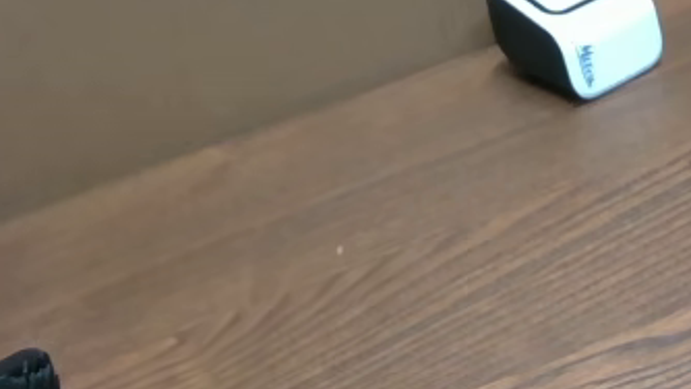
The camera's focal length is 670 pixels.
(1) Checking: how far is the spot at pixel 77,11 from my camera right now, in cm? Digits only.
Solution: 58.3
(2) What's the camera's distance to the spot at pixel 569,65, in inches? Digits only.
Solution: 18.4
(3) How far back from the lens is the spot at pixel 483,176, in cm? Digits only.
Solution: 44.9
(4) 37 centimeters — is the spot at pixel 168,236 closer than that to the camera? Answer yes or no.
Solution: No
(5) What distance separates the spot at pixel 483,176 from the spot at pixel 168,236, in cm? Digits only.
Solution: 23.9
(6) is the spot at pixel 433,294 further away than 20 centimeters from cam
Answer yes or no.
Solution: Yes
